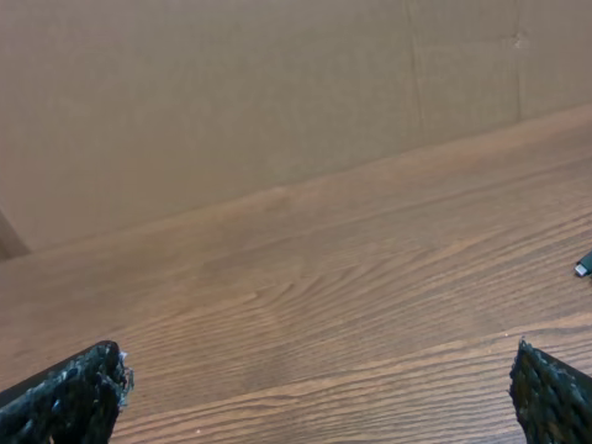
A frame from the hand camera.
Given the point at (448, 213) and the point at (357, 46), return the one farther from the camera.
The point at (357, 46)

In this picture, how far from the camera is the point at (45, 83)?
567 mm

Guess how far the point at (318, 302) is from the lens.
370 mm

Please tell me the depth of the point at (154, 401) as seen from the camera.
328 mm

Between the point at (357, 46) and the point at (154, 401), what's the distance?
480 mm

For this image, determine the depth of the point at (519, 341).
269 mm

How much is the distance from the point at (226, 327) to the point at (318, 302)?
89 mm

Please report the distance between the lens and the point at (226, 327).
378 mm

